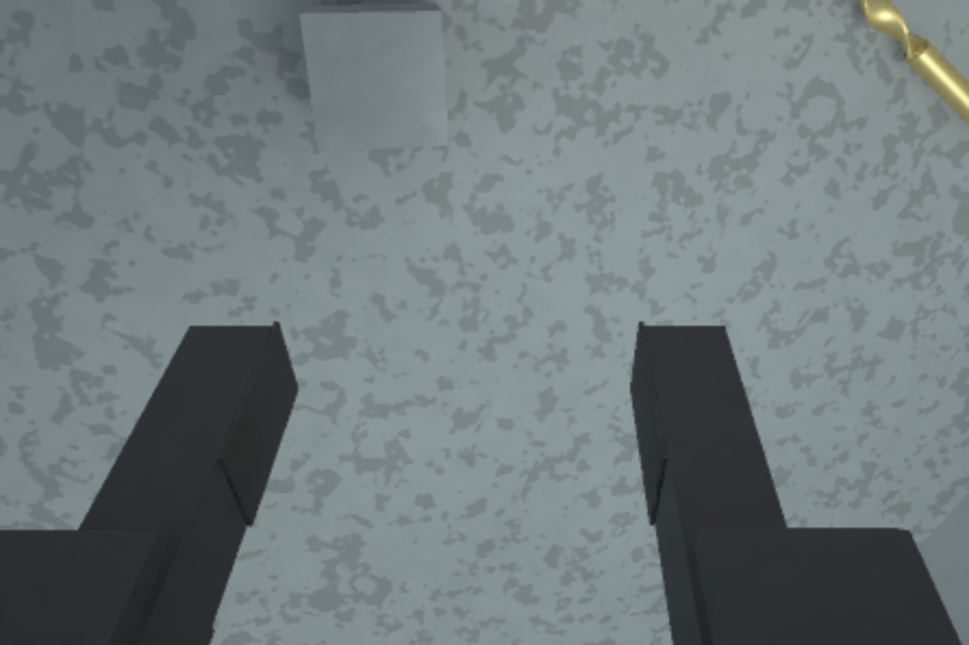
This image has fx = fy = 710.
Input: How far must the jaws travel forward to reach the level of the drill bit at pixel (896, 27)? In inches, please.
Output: about 4.9in
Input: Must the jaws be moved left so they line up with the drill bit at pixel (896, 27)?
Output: no
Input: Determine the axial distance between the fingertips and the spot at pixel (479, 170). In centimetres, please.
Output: about 10.1cm
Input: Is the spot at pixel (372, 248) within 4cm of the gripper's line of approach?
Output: no
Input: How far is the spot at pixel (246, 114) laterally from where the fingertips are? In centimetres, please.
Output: 6.4cm left
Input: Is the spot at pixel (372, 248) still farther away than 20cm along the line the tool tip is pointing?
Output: no
